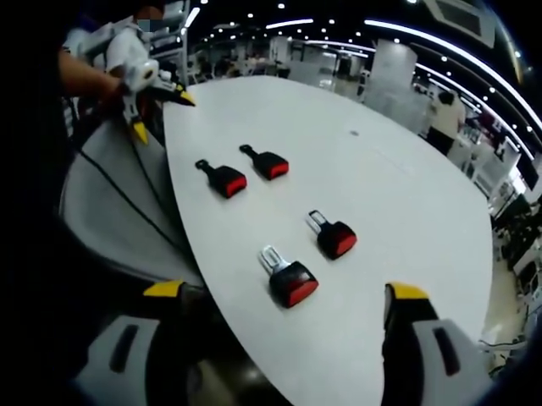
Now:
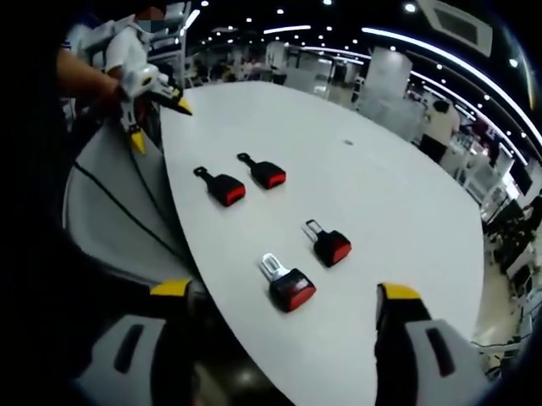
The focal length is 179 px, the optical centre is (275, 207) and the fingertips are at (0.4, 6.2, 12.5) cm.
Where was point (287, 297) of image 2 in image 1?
[287, 292]
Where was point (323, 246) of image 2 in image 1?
[327, 238]
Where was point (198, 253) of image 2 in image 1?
[197, 247]
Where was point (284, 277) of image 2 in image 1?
[285, 270]
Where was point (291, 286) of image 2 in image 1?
[292, 280]
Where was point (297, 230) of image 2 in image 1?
[300, 221]
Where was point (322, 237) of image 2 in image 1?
[325, 228]
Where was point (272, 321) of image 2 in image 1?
[272, 317]
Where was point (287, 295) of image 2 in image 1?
[288, 290]
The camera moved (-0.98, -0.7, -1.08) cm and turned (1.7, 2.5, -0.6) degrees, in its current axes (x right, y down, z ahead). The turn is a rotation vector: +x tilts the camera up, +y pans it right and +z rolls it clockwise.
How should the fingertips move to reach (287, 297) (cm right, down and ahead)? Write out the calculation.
Same point in image 1: (287, 292)
Lens distortion: small
With the camera's turn undone = (287, 292) rotated by (-1.7, -2.5, 0.6) degrees = (278, 299)
Disparity in x = 278 − 287 = -9 px, too small to triangulate
Depth ≈ 20.1 cm
Right of the camera ≈ 1.4 cm
Down from the camera ≈ 11.2 cm
Offset = (right, down, depth) − fingertips = (1.4, 11.2, 20.1) − (0.4, 6.2, 12.5) = (1.0, 5.0, 7.6) cm
Between the fingers? no
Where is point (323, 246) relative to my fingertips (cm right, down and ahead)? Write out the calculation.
Same point in image 1: (327, 238)
Lens distortion: small
With the camera's turn undone = (327, 238) rotated by (-1.7, -2.5, 0.6) degrees = (319, 244)
Disparity in x = 319 − 323 = -4 px, too small to triangulate
Depth ≈ 26.3 cm
Right of the camera ≈ 7.3 cm
Down from the camera ≈ 6.0 cm
Offset = (right, down, depth) − fingertips = (7.3, 6.0, 26.3) − (0.4, 6.2, 12.5) = (6.9, -0.2, 13.8) cm
Between the fingers? no
